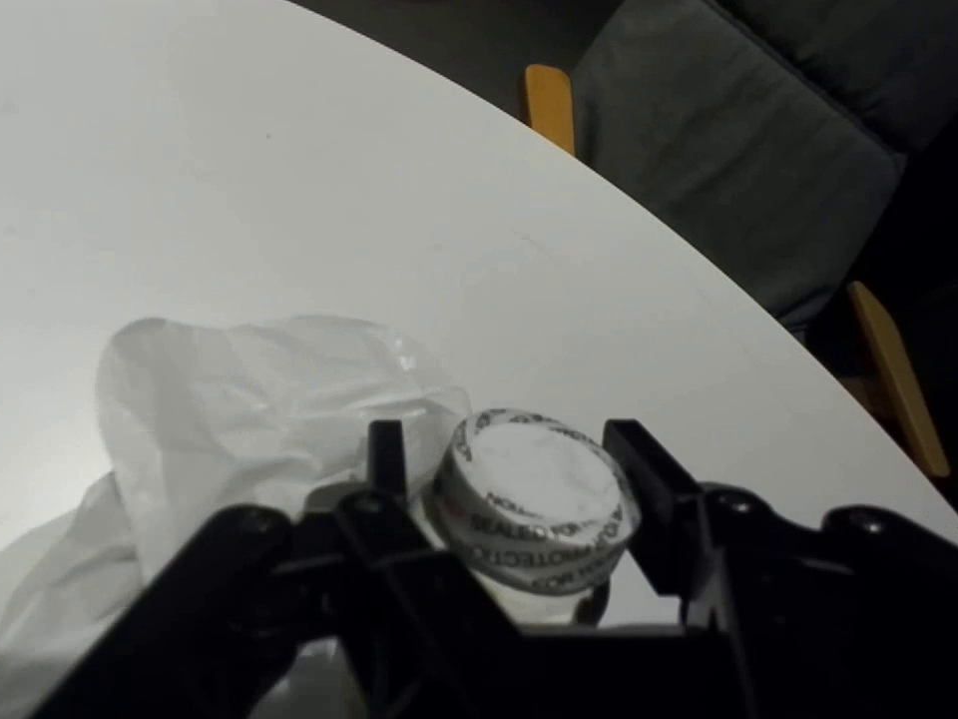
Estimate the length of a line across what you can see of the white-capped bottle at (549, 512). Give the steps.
Physical span ≈ 3.7 cm
Opposite edges: (445, 458), (624, 551)
Span in the image = √((624 − 445)² + (551 − 458)²) = 202 px
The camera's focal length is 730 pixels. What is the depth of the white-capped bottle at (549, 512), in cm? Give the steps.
Depth = focal length × physical span ÷ span in the image = 730 × 3.7 ÷ 202 = 13.4 cm
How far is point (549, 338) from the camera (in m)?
0.332
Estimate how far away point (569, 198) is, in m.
0.411
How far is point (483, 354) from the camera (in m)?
0.301
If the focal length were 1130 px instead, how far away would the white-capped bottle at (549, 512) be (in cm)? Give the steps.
Depth = focal length × physical span ÷ span in the image = 1130 × 3.7 ÷ 202 = 20.7 cm
